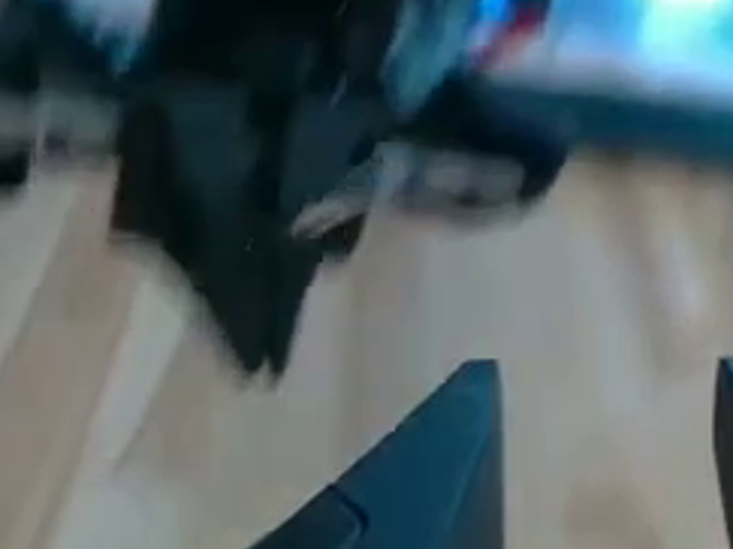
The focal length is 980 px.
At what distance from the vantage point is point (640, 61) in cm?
67.6

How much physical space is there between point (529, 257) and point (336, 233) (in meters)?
0.234

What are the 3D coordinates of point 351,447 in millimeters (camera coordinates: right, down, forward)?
(-4, 68, 396)

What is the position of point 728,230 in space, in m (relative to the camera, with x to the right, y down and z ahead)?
(0.212, -0.026, 0.548)

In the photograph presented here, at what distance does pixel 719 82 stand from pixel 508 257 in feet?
0.876

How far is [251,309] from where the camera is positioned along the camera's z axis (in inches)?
9.34

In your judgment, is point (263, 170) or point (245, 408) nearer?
point (263, 170)

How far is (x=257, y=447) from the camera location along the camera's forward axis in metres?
0.393

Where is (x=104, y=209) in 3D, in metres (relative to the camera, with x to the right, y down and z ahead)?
(-0.125, -0.032, 0.506)

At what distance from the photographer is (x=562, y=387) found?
0.433m

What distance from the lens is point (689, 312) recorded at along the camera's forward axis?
0.485 m

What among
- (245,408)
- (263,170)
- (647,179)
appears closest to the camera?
(263,170)

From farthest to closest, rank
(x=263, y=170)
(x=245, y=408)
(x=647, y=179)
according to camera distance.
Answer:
(x=647, y=179)
(x=245, y=408)
(x=263, y=170)

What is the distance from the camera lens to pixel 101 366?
1.381ft

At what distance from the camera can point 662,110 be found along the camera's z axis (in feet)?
2.041

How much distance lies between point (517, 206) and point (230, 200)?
0.105 metres

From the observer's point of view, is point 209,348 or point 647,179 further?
point 647,179

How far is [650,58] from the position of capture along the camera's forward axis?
2.245 feet

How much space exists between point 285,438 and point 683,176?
1.074ft

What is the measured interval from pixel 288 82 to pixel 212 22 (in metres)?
0.026

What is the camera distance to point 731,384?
96mm
